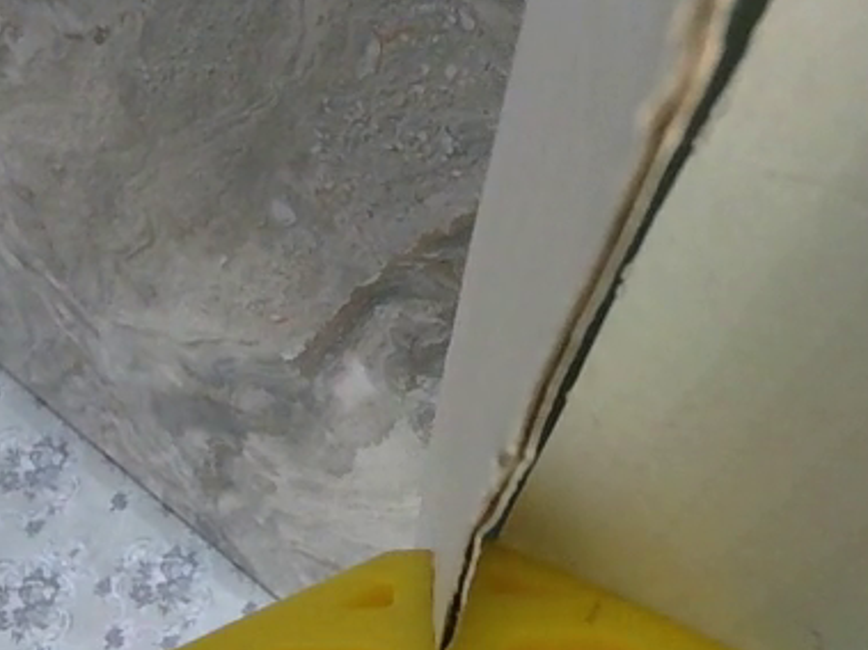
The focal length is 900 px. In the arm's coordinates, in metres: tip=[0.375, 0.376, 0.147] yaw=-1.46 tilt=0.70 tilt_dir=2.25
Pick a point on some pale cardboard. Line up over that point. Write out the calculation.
Pale cardboard: pixel (816, 454)
Spot straight below the gripper: (819, 40)
Offset right in the image ≈ 0.026 m
Offset up in the image ≈ 0.032 m, after correcting for the viewing angle (in raw pixels, the point is below the landing spot)
Image right, in the arm's axes = (cos(yaw), sin(yaw)) = (cos(-1.46), sin(-1.46)) = (0.111, -0.994)
Image up, in the arm's axes = (-sin(yaw), cos(yaw)) = (0.994, 0.111)
Move = offset right · image right + offset up · image up = 0.026 · (0.111, -0.994) + 0.032 · (0.994, 0.111) = (0.035, -0.022) m
Goal = tip + move = (0.375, 0.376) + (0.035, -0.022) = (0.410, 0.354) m
Length of the move = √(0.035² + (-0.022)²) = 0.041 m
Lined up before the move (within 0.02 m)? 0.041 ≥ 0.02, so no
